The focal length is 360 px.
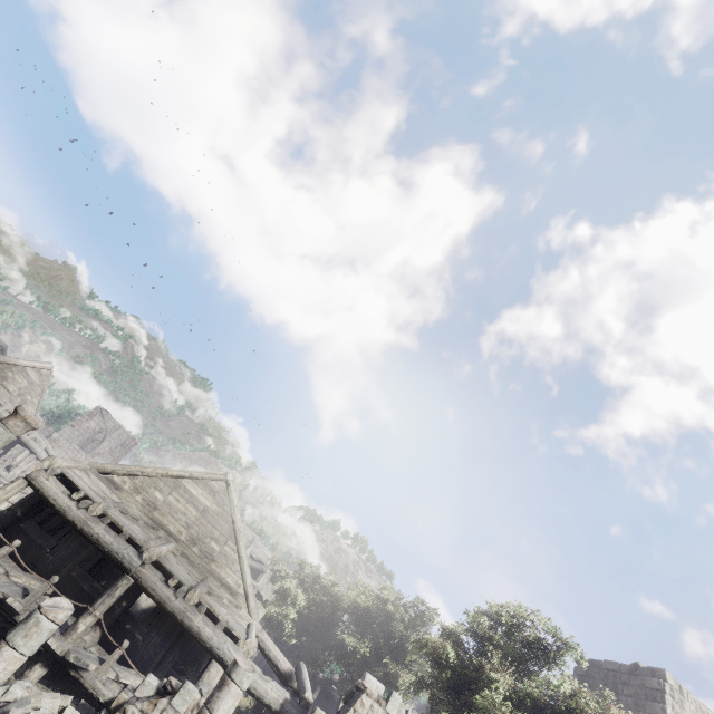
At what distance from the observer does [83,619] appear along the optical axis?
9.69 m

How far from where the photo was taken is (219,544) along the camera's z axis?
45.6ft

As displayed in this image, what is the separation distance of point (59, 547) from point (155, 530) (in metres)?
2.91

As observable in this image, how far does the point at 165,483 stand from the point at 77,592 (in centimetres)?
405

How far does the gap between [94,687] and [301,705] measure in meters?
5.63

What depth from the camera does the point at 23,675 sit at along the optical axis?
28.8ft

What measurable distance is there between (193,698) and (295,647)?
1854 cm

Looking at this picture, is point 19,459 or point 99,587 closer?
point 99,587

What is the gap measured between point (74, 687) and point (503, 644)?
42.8ft

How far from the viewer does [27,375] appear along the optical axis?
25188 mm

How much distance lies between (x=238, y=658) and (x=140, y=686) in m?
3.43

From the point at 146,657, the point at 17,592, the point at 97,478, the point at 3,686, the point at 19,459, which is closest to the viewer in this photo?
the point at 3,686

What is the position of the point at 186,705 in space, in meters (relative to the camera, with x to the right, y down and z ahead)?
(-3.86, 7.90, 8.09)

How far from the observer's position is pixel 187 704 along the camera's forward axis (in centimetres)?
811

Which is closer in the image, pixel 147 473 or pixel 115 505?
pixel 115 505

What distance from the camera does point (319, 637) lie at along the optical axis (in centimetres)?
2269

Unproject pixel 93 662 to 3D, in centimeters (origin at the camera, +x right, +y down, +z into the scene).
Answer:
(-693, 801, 938)

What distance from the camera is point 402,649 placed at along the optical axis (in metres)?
20.9

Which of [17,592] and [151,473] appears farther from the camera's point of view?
[151,473]

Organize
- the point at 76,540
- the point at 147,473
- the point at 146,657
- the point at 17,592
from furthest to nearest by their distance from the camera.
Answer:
the point at 147,473 > the point at 76,540 > the point at 146,657 > the point at 17,592

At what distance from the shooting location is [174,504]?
1417 cm

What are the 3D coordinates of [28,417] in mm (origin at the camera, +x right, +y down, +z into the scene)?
(-7007, 1297, 7613)

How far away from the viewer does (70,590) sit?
37.9ft
